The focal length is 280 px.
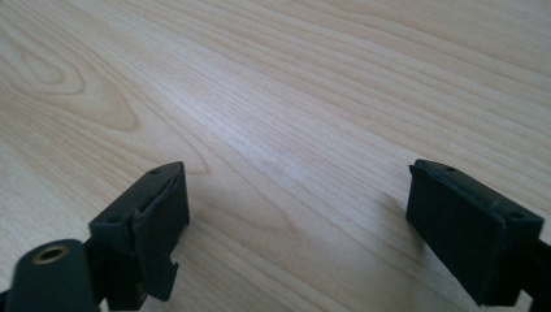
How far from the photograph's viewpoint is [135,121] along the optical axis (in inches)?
4.90

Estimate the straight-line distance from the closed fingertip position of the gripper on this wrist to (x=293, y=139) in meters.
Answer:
0.017

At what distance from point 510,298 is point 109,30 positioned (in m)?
0.196

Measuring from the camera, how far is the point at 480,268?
6.4 cm

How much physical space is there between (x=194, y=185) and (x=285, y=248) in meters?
0.043

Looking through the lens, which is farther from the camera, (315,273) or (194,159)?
(194,159)

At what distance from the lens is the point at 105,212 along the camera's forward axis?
0.062 meters

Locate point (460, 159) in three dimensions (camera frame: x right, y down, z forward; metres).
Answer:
(0.077, 0.001, 0.116)

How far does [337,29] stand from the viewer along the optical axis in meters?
0.153

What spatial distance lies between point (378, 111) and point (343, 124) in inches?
0.72

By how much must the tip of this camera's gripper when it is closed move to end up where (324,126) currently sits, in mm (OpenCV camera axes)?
(13, -21, 11)

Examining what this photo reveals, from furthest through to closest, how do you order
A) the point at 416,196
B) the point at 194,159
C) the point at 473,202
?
the point at 194,159 > the point at 416,196 > the point at 473,202

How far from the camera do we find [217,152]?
11.7cm

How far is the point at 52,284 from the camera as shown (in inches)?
1.93

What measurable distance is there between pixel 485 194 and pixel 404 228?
0.040 metres

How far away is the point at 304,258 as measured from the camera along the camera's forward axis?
98 millimetres

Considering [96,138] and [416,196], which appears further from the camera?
[96,138]

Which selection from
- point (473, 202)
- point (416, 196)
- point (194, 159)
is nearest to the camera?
point (473, 202)

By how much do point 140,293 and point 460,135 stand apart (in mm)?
131

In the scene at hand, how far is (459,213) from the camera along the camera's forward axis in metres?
0.069

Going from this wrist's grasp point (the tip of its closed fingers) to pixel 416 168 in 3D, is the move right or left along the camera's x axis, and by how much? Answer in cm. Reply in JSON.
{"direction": "right", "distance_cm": 3.4}

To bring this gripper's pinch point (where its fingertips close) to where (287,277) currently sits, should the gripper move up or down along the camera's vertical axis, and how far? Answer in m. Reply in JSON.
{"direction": "down", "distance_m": 0.032}

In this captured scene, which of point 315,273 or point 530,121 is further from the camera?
point 530,121

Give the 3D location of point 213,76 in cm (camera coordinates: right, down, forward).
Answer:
(-2.9, -3.9, 13.7)

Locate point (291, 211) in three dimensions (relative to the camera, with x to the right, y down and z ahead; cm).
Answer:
(0.7, 2.0, 10.6)

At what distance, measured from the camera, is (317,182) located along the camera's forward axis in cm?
11.1

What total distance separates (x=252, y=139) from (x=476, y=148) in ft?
0.310
